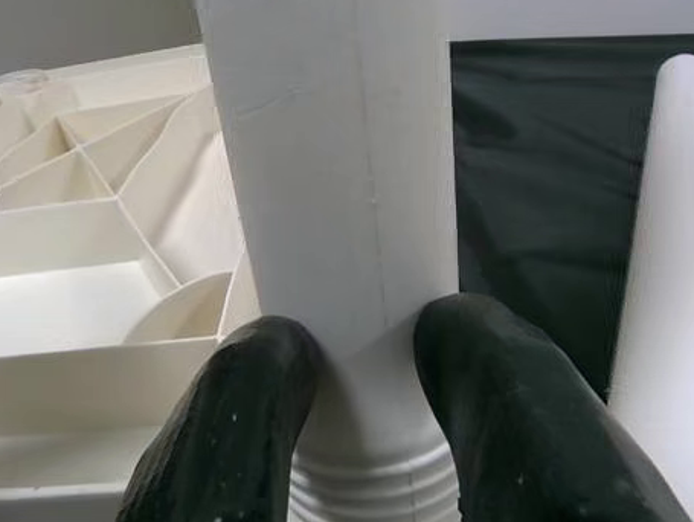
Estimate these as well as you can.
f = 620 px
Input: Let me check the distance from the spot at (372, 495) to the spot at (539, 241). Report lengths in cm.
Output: Roughly 17.6 cm.
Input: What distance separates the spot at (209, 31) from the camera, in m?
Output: Maybe 0.084 m.
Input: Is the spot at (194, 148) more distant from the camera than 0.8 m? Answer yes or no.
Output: no
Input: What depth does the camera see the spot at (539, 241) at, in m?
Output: Maybe 0.259 m.
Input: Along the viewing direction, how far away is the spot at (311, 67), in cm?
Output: Roughly 8.1 cm from the viewpoint.
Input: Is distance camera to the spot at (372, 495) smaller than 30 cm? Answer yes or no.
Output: yes
